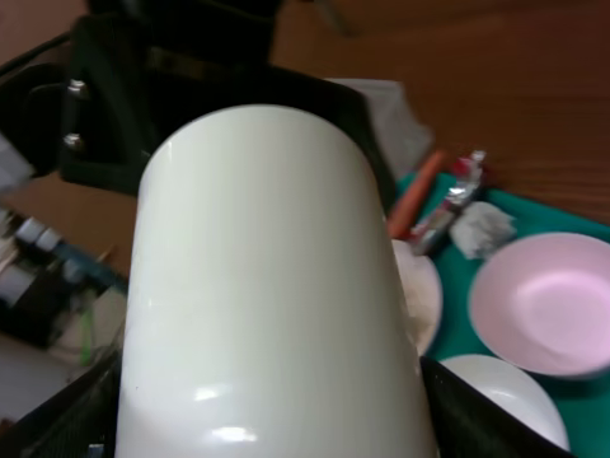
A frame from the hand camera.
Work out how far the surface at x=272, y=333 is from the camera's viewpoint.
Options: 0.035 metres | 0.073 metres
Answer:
0.073 metres
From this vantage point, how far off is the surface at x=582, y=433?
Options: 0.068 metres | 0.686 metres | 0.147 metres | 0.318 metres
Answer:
0.318 metres
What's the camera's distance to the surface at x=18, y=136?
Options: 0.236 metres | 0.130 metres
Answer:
0.236 metres
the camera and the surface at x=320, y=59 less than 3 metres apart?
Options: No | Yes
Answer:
Yes
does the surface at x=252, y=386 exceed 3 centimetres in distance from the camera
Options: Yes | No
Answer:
Yes
